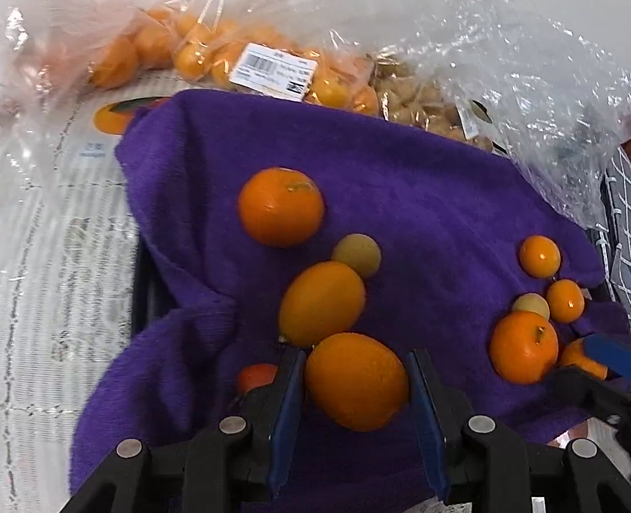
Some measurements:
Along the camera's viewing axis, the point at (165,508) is 7 centimeters out.
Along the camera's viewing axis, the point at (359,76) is 25 centimeters out.
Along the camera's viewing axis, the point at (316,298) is 14 centimeters out.
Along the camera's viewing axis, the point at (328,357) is 11 centimeters out.
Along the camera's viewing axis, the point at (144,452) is 7 centimeters out.
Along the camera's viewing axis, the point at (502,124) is 26 centimeters out.
